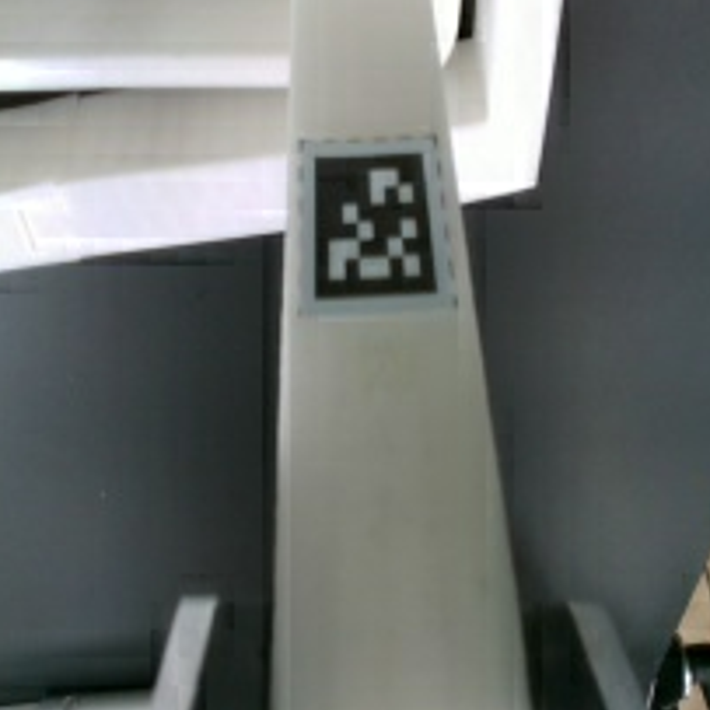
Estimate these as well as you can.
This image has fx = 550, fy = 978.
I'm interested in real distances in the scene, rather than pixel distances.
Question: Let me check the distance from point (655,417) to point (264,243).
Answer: roughly 23.3 cm

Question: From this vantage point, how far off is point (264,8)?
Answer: roughly 19.9 cm

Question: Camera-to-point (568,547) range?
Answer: roughly 38.1 cm

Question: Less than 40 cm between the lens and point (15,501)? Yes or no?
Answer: yes

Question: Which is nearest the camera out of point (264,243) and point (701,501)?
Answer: point (264,243)

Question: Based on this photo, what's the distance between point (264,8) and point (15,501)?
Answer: roughly 24.7 cm

